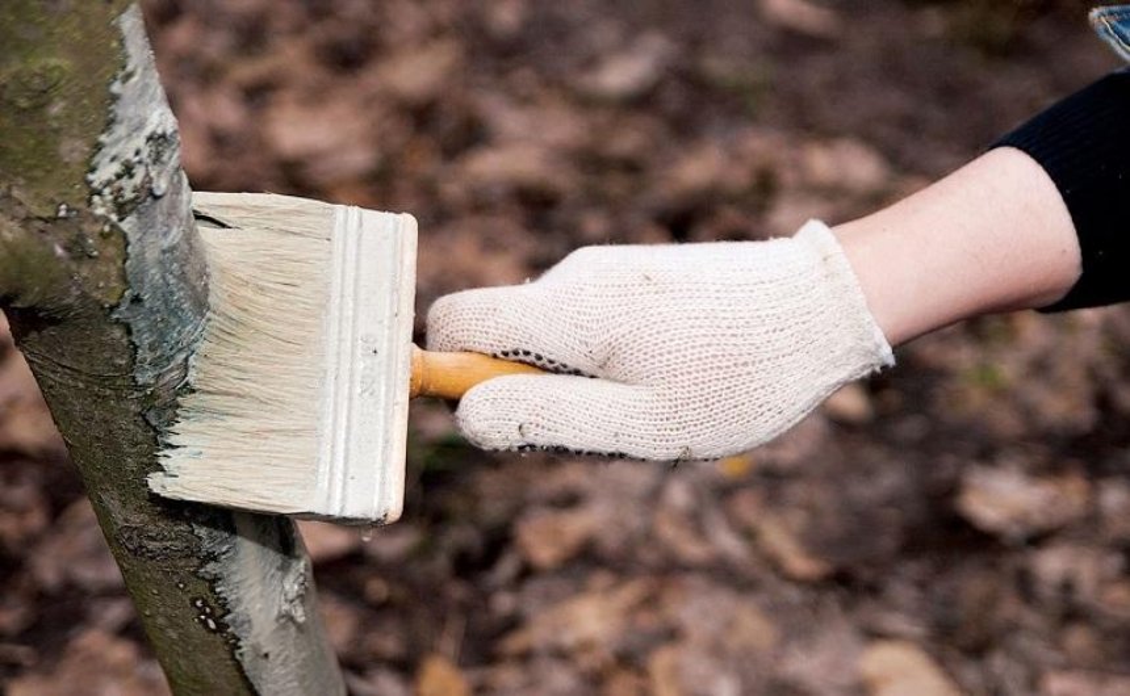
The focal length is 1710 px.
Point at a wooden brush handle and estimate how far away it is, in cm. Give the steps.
Pixel: (457, 372)
Opposite edges: (413, 376), (544, 370)
Span in the image = √((544 - 413)² + (376 - 370)²) = 131 px
True span ≈ 5.3 cm
Distance = focal length · true span / span in the image = 1710 · 5.3 / 131 = 69.2 cm
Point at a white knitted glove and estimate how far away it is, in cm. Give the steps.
Pixel: (665, 347)
Opposite edges: (429, 347), (874, 323)
Span in the image = √((874 - 429)² + (347 - 323)²) = 446 px
True span ≈ 18.8 cm
Distance = focal length · true span / span in the image = 1710 · 18.8 / 446 = 72.1 cm
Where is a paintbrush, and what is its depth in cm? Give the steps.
Pixel: (306, 361)
Opposite edges: (288, 514), (325, 204)
Span in the image = √((325 - 288)² + (514 - 204)²) = 312 px
True span ≈ 11.1 cm
Distance = focal length · true span / span in the image = 1710 · 11.1 / 312 = 60.8 cm
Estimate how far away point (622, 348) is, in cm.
71.6
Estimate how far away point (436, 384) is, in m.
0.68
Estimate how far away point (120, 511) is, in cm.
60.7
